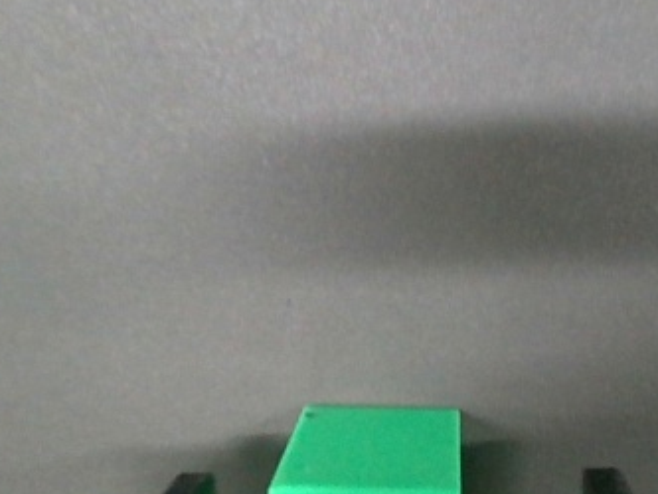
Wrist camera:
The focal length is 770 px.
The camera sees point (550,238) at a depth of 15.3 cm.
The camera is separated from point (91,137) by 16.2 cm.
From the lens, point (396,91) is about 15.1 cm away.
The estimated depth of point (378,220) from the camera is 15.8 cm.
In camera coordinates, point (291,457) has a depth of 15.2 cm.
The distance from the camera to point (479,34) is 14.5 cm.
